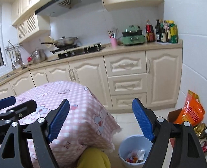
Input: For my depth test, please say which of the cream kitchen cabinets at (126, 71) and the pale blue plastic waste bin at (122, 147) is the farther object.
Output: the cream kitchen cabinets
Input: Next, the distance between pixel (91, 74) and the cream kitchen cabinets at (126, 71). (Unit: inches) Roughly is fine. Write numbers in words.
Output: fifteen inches
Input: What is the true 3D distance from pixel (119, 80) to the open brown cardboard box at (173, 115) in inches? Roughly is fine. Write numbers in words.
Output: twenty-seven inches
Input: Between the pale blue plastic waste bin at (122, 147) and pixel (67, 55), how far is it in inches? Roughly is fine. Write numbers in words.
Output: forty-four inches
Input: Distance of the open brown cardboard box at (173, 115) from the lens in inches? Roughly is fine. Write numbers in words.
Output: thirty-one inches
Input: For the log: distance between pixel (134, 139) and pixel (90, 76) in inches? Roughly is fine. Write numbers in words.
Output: thirty inches
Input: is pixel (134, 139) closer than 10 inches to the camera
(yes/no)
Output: no
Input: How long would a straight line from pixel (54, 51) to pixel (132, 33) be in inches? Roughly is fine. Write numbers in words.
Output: forty inches
